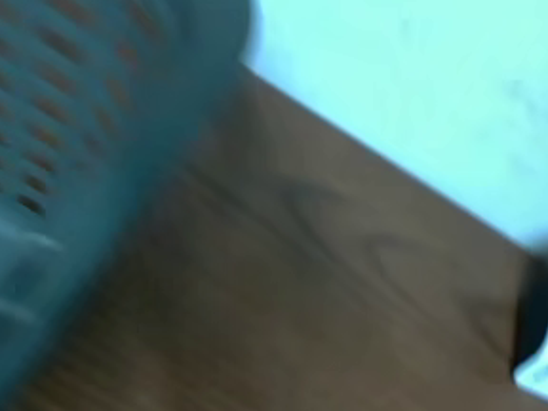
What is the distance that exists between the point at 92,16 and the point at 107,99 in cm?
4.0

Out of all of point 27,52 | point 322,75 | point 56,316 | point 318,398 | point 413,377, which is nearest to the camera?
point 56,316

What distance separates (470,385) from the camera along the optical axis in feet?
1.664

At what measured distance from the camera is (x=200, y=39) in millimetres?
223

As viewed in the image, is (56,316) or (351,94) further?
(351,94)

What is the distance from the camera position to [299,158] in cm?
57.1

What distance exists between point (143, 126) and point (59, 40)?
12.6 centimetres

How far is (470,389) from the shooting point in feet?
1.657

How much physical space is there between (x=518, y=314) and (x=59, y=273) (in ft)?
1.637

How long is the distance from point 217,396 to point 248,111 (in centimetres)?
26.0

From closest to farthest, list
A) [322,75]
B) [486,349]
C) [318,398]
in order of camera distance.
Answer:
[318,398] < [486,349] < [322,75]

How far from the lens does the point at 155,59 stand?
0.855 feet

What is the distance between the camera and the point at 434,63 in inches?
20.14

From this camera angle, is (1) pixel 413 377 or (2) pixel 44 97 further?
(1) pixel 413 377

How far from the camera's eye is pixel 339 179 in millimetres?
574

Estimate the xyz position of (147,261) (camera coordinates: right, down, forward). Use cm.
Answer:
(-8.9, 4.2, 47.4)

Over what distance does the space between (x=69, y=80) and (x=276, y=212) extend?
0.248 m

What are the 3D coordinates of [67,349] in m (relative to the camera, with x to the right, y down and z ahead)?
(-0.131, 0.094, 0.426)

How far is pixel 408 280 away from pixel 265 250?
5.25 inches

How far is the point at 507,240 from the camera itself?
607 mm

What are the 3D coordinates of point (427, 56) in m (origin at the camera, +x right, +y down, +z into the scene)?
(0.129, -0.125, 0.511)

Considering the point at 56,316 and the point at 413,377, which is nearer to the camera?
the point at 56,316

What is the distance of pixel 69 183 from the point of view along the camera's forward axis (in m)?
0.376
